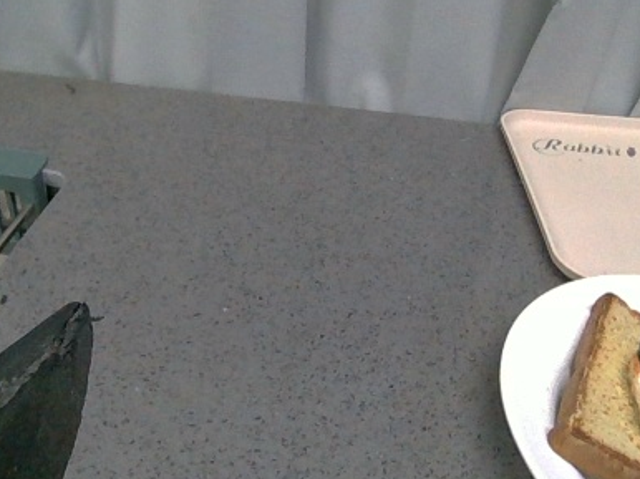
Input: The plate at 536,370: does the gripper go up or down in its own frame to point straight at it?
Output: Down.
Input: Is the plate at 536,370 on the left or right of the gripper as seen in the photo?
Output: Right.
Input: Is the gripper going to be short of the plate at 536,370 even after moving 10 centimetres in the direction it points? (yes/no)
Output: Yes.
